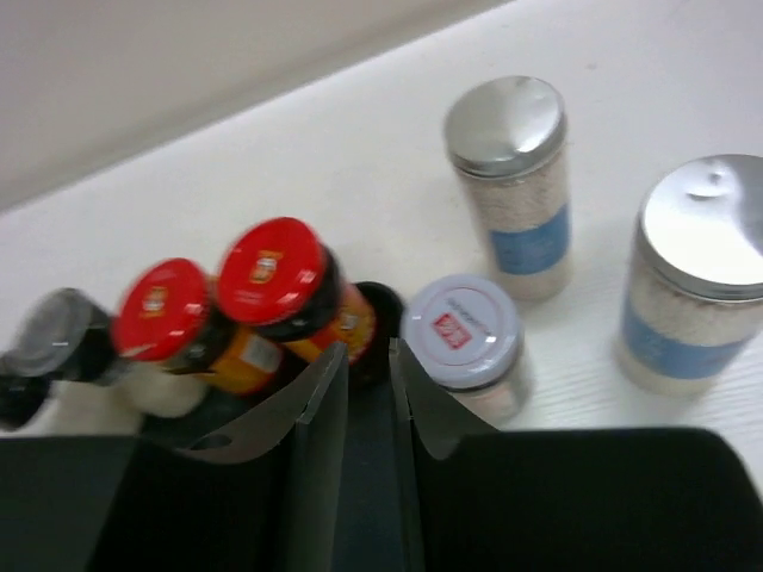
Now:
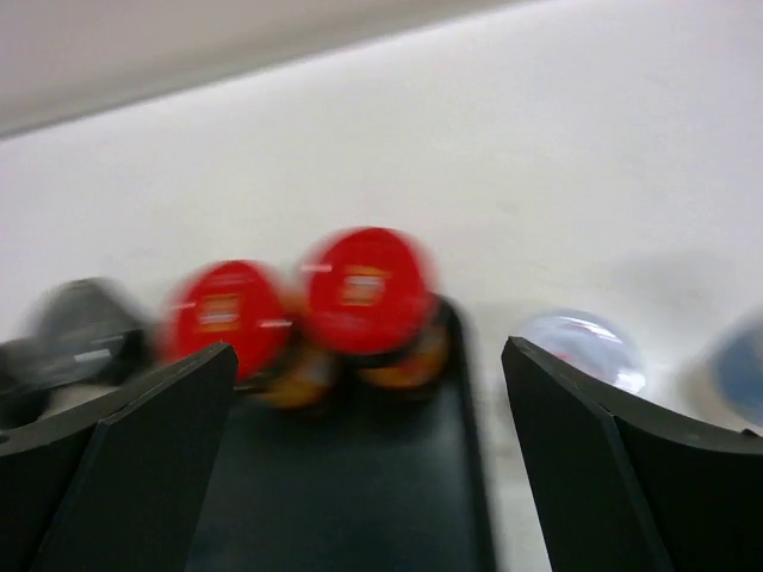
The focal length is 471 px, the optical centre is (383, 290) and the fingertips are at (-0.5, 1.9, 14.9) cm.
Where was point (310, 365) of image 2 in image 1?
[249, 344]
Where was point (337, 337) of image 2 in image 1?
[241, 312]
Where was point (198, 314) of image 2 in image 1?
[138, 306]
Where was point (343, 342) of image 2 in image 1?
[245, 316]
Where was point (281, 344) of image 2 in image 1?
[204, 324]
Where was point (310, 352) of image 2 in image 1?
[242, 330]
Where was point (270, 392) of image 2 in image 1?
[213, 372]
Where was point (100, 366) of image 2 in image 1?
[62, 359]
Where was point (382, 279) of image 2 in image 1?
[274, 260]
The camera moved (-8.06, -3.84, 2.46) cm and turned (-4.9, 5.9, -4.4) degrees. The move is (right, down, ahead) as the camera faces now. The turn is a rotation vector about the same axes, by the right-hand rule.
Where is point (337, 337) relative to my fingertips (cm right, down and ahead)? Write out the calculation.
Same point in image 1: (241, 312)
Lens distortion: small
With the camera's turn undone = (241, 312) rotated by (4.9, -5.9, 4.4) degrees = (186, 258)
Shift in x = 186 - 337 = -151 px
Pixels from centre = 186 - 383 = -197 px
Depth = (focal length * move right - pixels from centre * move ahead) / shift = (471 * (-8.06) - (-197) * 2.46) / (-151) = (-3796.26 - (-484.62)) / (-151) = -3311.64 / (-151) = 21.9 cm
Right of the camera = (x - centre x) * depth / focal length = (337 - 383) * 21.9 / 471 = -2.1 cm
Down from the camera = (y - centre y) * depth / focal length = (337 - 290) * 21.9 / 471 = 2.2 cm
Offset = (right, down, depth) - fingertips = (-2.1, 2.2, 21.9) - (-0.5, 1.9, 14.9) = (-1.6, 0.3, 7.0) cm
If I closed now, would that point be between the fingertips? no
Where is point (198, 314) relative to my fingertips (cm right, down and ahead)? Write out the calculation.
Same point in image 1: (138, 306)
Lens distortion: small
With the camera's turn undone = (138, 306) rotated by (4.9, -5.9, 4.4) degrees = (73, 243)
Shift in x = 73 - 198 = -125 px
Pixels from centre = 73 - 383 = -310 px
Depth = (focal length * move right - pixels from centre * move ahead) / shift = (471 * (-8.06) - (-310) * 2.46) / (-125) = (-3796.26 - (-762.6)) / (-125) = -3033.66 / (-125) = 24.3 cm
Right of the camera = (x - centre x) * depth / focal length = (198 - 383) * 24.3 / 471 = -9.5 cm
Down from the camera = (y - centre y) * depth / focal length = (314 - 290) * 24.3 / 471 = 1.2 cm
Offset = (right, down, depth) - fingertips = (-9.5, 1.2, 24.3) - (-0.5, 1.9, 14.9) = (-9.0, -0.7, 9.4) cm
If I closed now, would that point be between the fingertips? no
